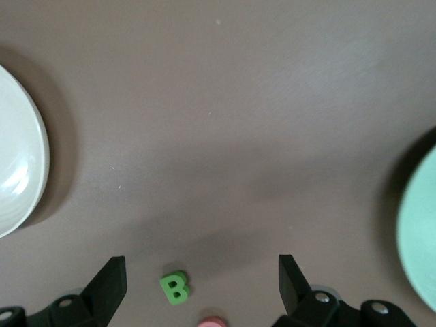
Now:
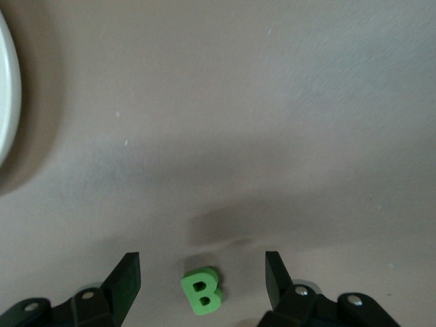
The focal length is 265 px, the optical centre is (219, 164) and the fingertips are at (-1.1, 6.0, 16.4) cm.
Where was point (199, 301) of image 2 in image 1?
[173, 295]
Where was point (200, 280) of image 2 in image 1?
[173, 280]
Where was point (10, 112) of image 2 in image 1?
[44, 158]
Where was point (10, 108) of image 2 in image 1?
[44, 156]
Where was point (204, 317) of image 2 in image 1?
[176, 306]
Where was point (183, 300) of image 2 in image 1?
[162, 294]
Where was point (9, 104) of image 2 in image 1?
[43, 153]
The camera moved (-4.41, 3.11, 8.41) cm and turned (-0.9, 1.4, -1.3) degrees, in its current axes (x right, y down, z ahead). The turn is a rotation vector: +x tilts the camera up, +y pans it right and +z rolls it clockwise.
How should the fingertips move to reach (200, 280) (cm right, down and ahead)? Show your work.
In image 1: (173, 280)
Lens distortion: small
Corrected for the turn = (173, 280) rotated by (0.9, -1.4, 1.3) degrees = (164, 274)
Shift in x = 164 - 200 = -36 px
Pixels from centre = 164 - 219 = -55 px
Depth = (focal length * move right - pixels from centre * move ahead) / shift = (265 * (-4.41) - (-55) * 8.41) / (-36) = (-1168.65 - (-462.55)) / (-36) = -706.1 / (-36) = 19.6 cm
Right of the camera = (x - centre x) * depth / focal length = (200 - 219) * 19.6 / 265 = -1.4 cm
Down from the camera = (y - centre y) * depth / focal length = (280 - 164) * 19.6 / 265 = 8.6 cm
From the fingertips = (right, down, depth) - fingertips = (-1.4, 8.6, 19.6) - (-1.1, 6.0, 16.4) = (-0.3, 2.6, 3.2) cm
Between the fingers? no
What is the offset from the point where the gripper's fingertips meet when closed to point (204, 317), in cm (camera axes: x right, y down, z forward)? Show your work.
In image 1: (176, 306)
Lens distortion: small
Corrected for the turn = (176, 306) rotated by (0.9, -1.4, 1.3) degrees = (167, 300)
Shift in x = 167 - 204 = -37 px
Pixels from centre = 167 - 219 = -52 px
Depth = (focal length * move right - pixels from centre * move ahead) / shift = (265 * (-4.41) - (-52) * 8.41) / (-37) = (-1168.65 - (-437.32)) / (-37) = -731.33 / (-37) = 19.8 cm
Right of the camera = (x - centre x) * depth / focal length = (204 - 219) * 19.8 / 265 = -1.1 cm
Down from the camera = (y - centre y) * depth / focal length = (317 - 164) * 19.8 / 265 = 11.4 cm
From the fingertips = (right, down, depth) - fingertips = (-1.1, 11.4, 19.8) - (-1.1, 6.0, 16.4) = (0.0, 5.4, 3.4) cm
Between the fingers? no
